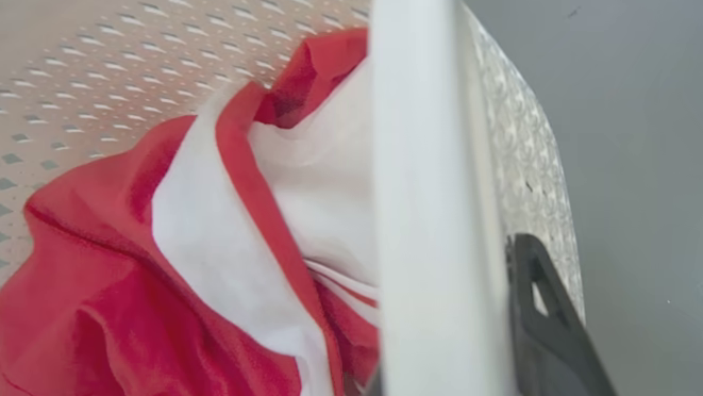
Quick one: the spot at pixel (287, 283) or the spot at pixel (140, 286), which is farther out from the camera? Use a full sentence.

Checking the spot at pixel (140, 286) against the spot at pixel (287, 283), the farther from the camera turns out to be the spot at pixel (140, 286).

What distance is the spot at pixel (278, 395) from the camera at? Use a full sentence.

Along the camera's viewing axis, the spot at pixel (278, 395) is 0.174 m out.

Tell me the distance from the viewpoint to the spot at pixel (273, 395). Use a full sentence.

The spot at pixel (273, 395) lies at roughly 0.175 m from the camera.

